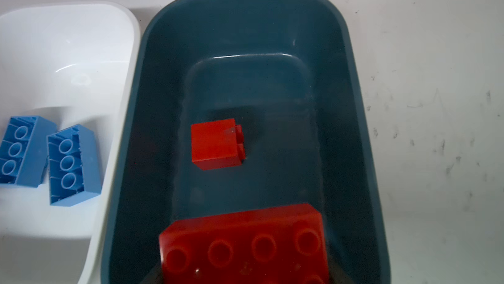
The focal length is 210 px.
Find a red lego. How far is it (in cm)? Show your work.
Location: (243, 263)
Endpoints: (163, 273), (325, 251)
Size in the image = sqrt((325 - 163)^2 + (273 - 251)^2) = 163 px
Real size ≈ 5.6 cm
Distance = focal length * real size / size in the image = 210 * 5.6 / 163 = 7.2 cm
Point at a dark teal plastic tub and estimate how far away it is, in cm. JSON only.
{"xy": [247, 56], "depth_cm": 22.7}
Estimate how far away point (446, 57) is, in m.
0.219
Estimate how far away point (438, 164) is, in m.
0.188
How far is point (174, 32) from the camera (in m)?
0.190
